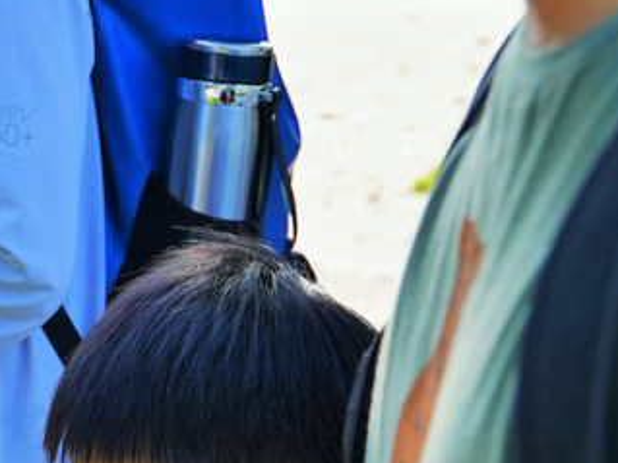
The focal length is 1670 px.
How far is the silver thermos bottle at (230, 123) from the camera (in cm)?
234.6
